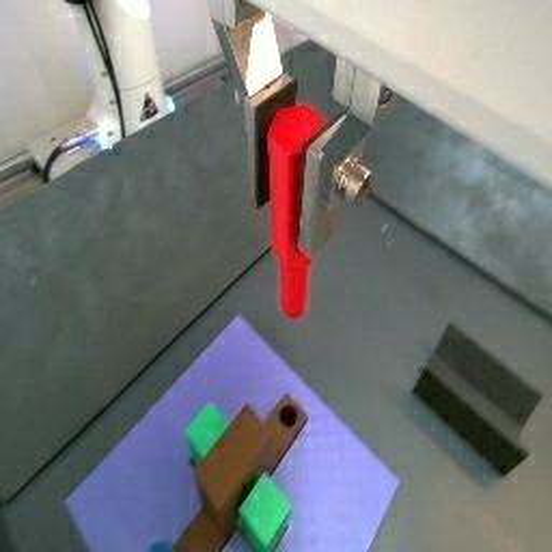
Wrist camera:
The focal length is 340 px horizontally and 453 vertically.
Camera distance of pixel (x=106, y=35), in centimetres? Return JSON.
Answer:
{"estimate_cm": 49.4}
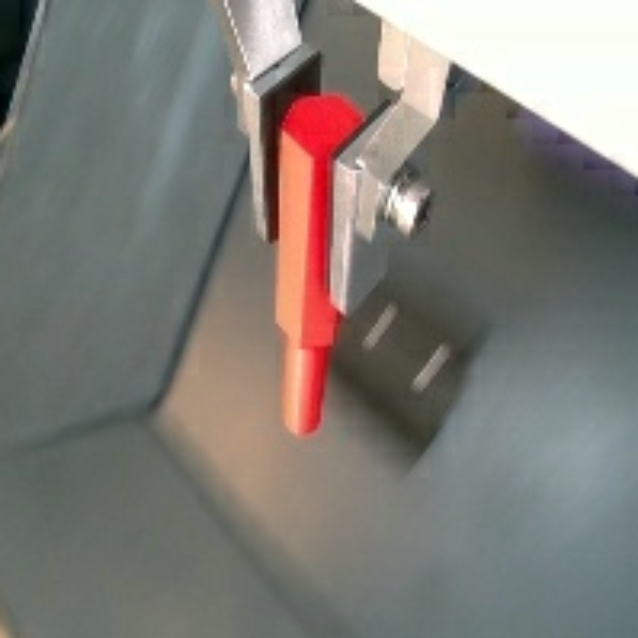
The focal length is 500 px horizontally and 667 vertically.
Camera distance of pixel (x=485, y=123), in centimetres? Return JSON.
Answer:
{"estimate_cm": 40.8}
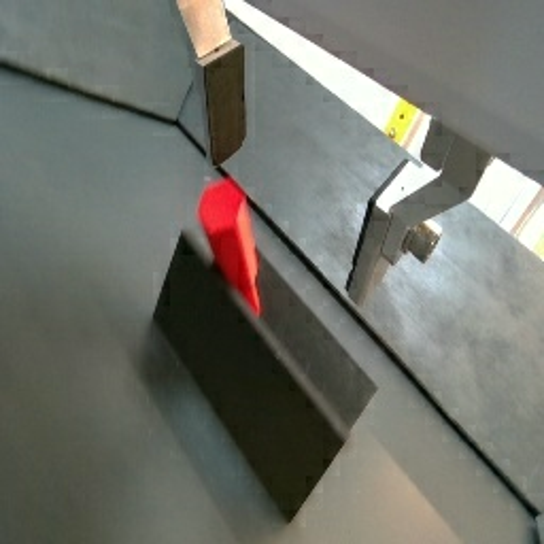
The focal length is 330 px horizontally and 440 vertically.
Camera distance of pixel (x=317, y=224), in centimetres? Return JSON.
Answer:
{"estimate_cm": 42.1}
